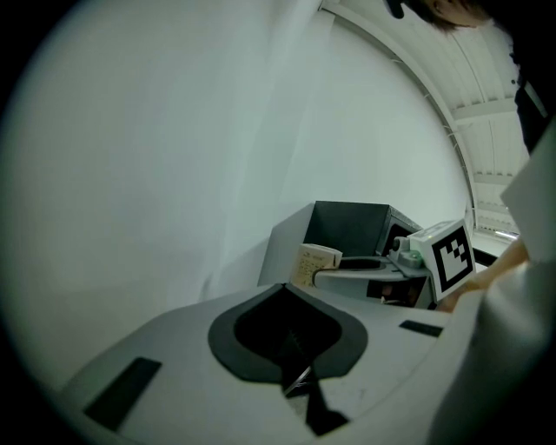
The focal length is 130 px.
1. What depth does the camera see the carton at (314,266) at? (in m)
0.179
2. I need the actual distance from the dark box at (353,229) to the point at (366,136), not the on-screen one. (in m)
0.625
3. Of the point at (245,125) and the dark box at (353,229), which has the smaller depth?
dark box at (353,229)
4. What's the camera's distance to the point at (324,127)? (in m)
0.534
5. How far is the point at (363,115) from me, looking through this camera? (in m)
0.563
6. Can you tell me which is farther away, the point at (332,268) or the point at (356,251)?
point at (356,251)
